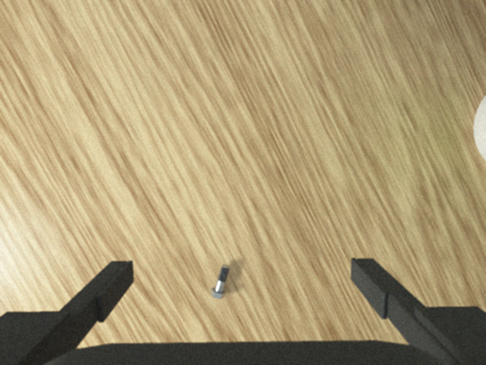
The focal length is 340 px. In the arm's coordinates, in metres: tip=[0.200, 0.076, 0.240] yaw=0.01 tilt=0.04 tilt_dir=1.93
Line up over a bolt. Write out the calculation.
Bolt: pixel (220, 283)
Going straight down, the gripper lands at: (244, 204)
Error right in the image ~ -0.022 m
Error up in the image ~ -0.072 m
Image right, in the arm's axes = (cos(yaw), sin(yaw)) = (cos(0.01), sin(0.01)) = (1.000, 0.010)
Image up, in the arm's axes = (-sin(yaw), cos(yaw)) = (-0.010, 1.000)
Move = error right * image right + error up * image up = -0.022 * (1.000, 0.010) + (-0.072) * (-0.010, 1.000) = (-0.021, -0.072) m
Goal = tip + move = (0.200, 0.076) + (-0.021, -0.072) = (0.179, 0.004) m
Distance to move = sqrt((-0.021)**2 + (-0.072)**2) = 0.075 m
Lined up before the move (within 0.02 m)? 0.075 >= 0.02, so no
